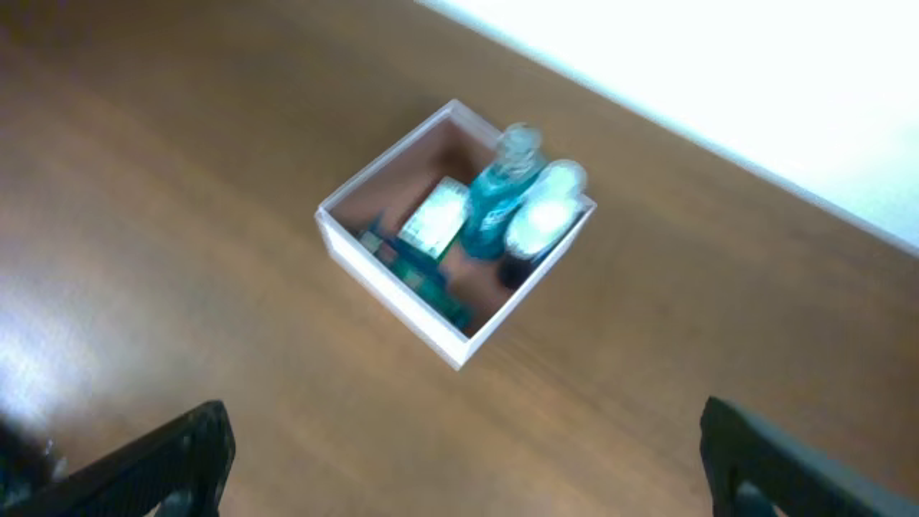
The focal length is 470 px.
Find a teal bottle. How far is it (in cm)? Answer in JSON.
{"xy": [498, 187], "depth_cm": 41.4}
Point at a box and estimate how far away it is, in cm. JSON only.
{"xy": [448, 148], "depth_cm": 55.7}
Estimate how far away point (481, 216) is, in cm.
45.0
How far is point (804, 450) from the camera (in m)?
0.071
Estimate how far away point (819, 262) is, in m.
0.565
